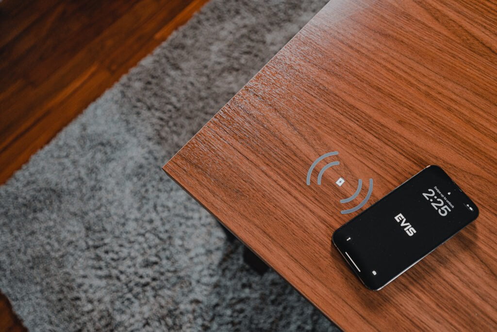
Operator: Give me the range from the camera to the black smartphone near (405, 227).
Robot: ~18.4 inches
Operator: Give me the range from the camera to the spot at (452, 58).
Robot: ~20.4 inches
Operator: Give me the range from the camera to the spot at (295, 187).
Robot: ~19.4 inches
